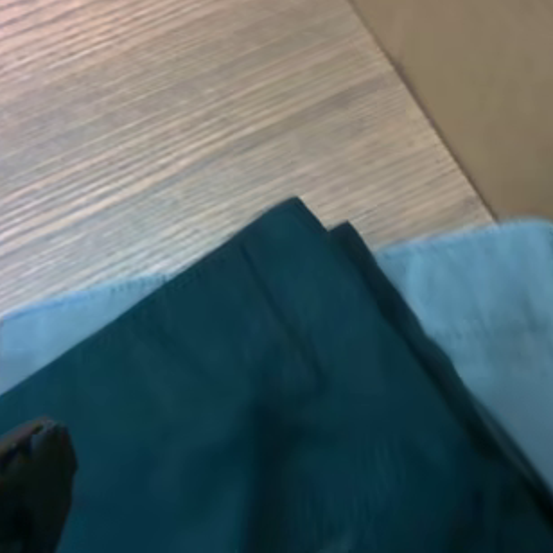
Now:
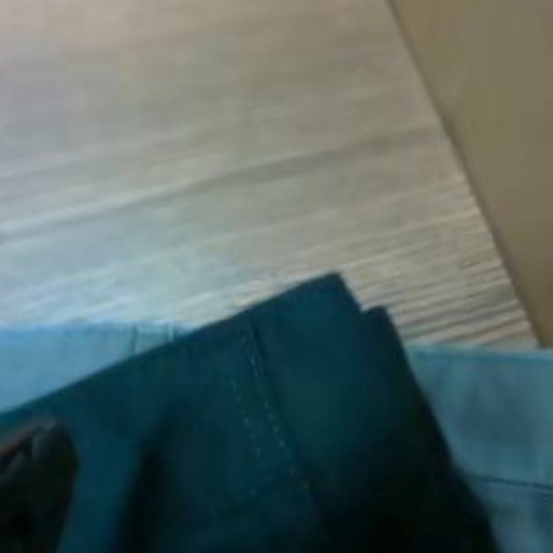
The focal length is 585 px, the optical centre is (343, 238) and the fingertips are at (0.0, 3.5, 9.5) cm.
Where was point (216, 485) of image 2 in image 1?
[242, 370]
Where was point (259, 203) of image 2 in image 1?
[249, 169]
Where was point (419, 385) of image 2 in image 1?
[388, 278]
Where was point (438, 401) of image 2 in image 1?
[405, 285]
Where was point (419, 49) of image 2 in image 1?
[362, 8]
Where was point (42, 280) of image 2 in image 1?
[89, 264]
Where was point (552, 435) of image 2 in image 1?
[490, 291]
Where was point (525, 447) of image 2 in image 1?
[472, 305]
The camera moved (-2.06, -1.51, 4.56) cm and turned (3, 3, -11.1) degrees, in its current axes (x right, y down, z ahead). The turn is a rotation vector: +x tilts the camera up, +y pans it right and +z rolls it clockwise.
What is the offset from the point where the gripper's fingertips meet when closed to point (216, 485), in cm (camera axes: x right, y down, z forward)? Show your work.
Same point in image 1: (242, 370)
Lens distortion: small
Corrected for the turn = (242, 370) rotated by (-3, -3, 11.1) degrees = (182, 379)
Disparity in y = 379 - 485 = -106 px
Pixels from centre = 379 - 238 = 141 px
Depth = (focal length * move down - pixels from centre * move ahead) / disparity = (585 * (-1.51) - 141 * 4.56) / (-106) = (-883.35 - 642.96) / (-106) = -1526.31 / (-106) = 14.4 cm
Right of the camera = (x - centre x) * depth / focal length = (216 - 343) * 14.4 / 585 = -3.1 cm
Down from the camera = (y - centre y) * depth / focal length = (485 - 238) * 14.4 / 585 = 6.1 cm
From the fingertips = (right, down, depth) - fingertips = (-3.1, 6.1, 14.4) - (0.0, 3.5, 9.5) = (-3.1, 2.6, 4.9) cm
If I closed now, would that point be between the fingertips? no
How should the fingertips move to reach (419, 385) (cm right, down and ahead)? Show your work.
Same point in image 1: (388, 278)
Lens distortion: small
Corrected for the turn = (388, 278) rotated by (-3, -3, 11.1) degrees = (346, 314)
Disparity in x = 346 - 419 = -73 px
Pixels from centre = 346 - 343 = 3 px
Depth = (focal length * move right - pixels from centre * move ahead) / disparity = (585 * (-2.06) - 3 * 4.56) / (-73) = (-1205.1 - 13.68) / (-73) = -1218.78 / (-73) = 16.7 cm
Right of the camera = (x - centre x) * depth / focal length = (419 - 343) * 16.7 / 585 = 2.2 cm
Down from the camera = (y - centre y) * depth / focal length = (385 - 238) * 16.7 / 585 = 4.2 cm
From the fingertips = (right, down, depth) - fingertips = (2.2, 4.2, 16.7) - (0.0, 3.5, 9.5) = (2.2, 0.7, 7.2) cm
If I closed now, would that point be between the fingertips? no
